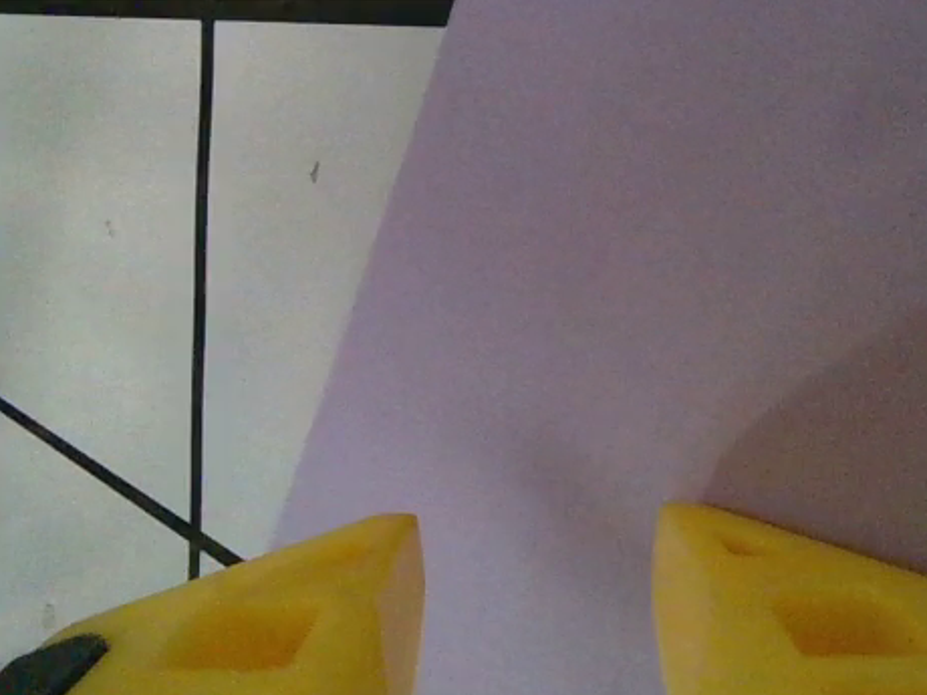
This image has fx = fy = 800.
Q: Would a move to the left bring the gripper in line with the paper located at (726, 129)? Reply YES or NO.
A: NO
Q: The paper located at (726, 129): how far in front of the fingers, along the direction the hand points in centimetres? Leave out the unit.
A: 1.5
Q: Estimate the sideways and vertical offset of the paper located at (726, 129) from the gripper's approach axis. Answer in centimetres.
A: 2.0 right / 4.7 up
